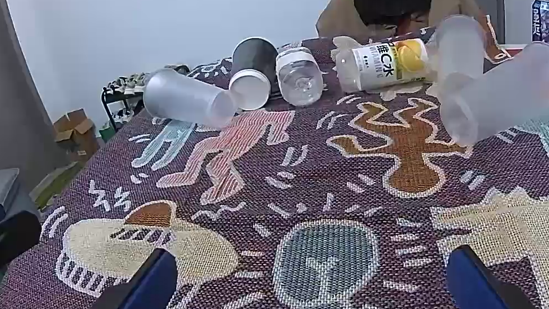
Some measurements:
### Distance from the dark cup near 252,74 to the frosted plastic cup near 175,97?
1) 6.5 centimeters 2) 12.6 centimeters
2

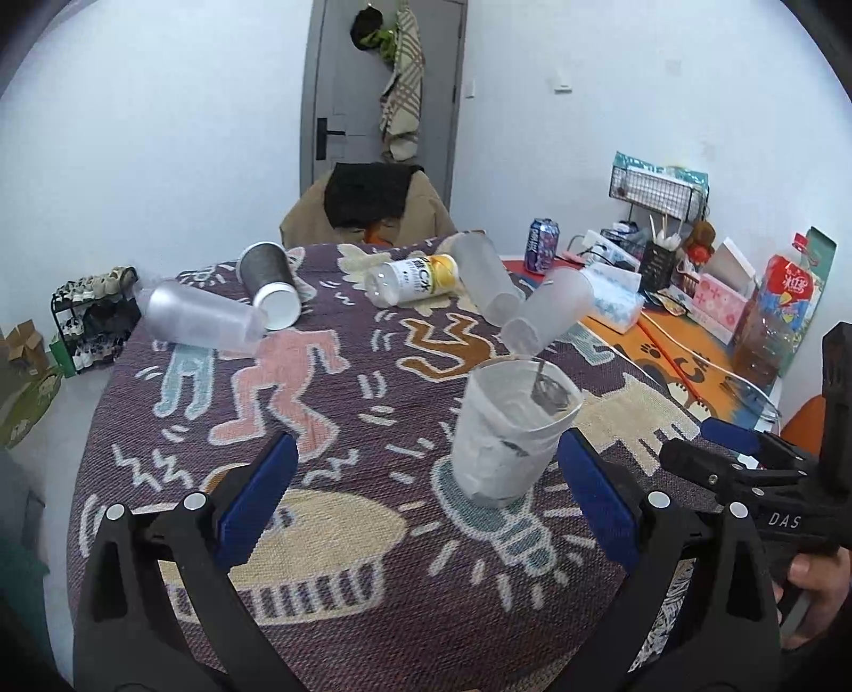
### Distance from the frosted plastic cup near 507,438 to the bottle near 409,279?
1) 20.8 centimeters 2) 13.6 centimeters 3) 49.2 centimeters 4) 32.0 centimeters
4

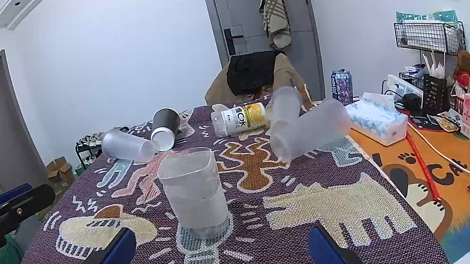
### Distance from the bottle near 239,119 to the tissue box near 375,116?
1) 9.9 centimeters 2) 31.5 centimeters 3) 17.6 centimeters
2

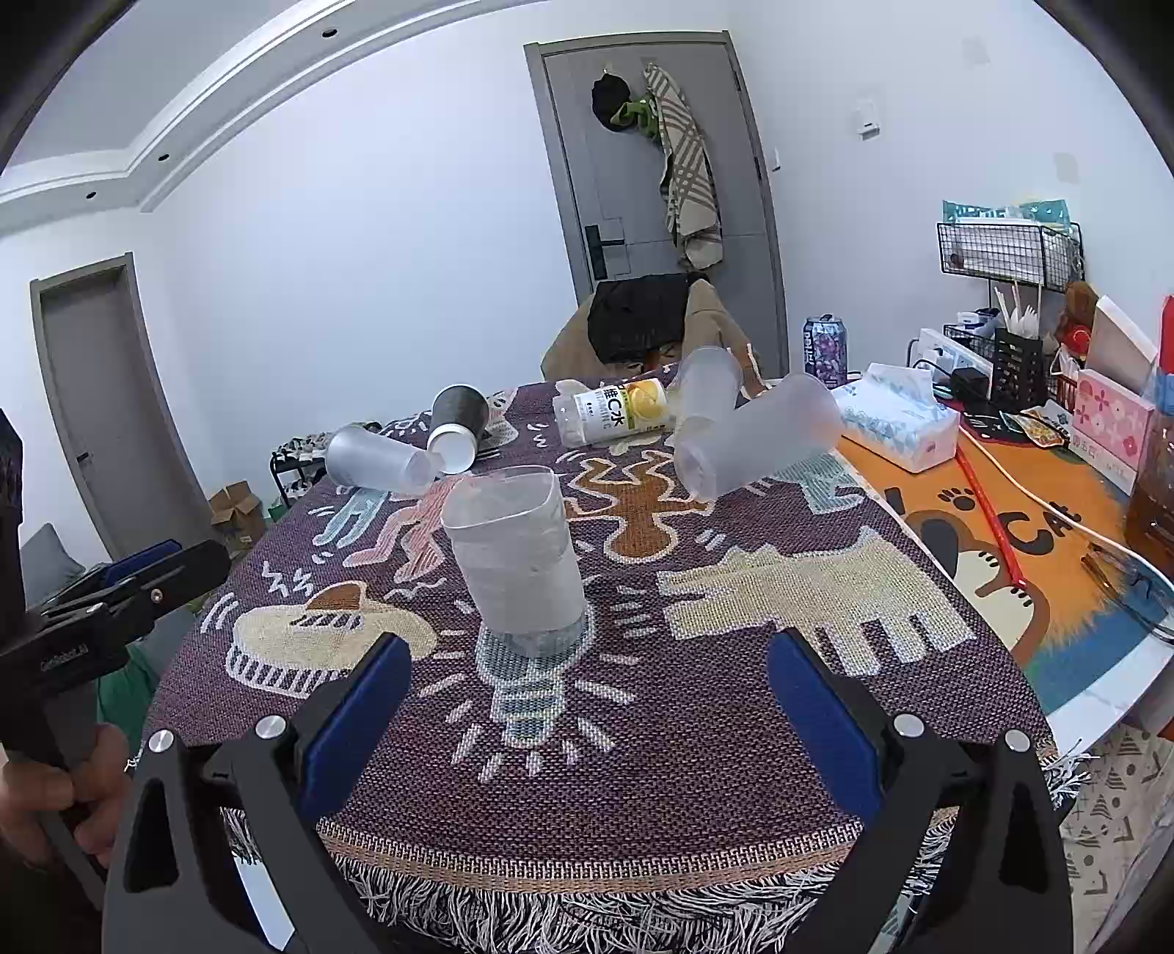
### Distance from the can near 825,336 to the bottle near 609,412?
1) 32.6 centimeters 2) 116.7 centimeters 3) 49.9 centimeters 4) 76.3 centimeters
1

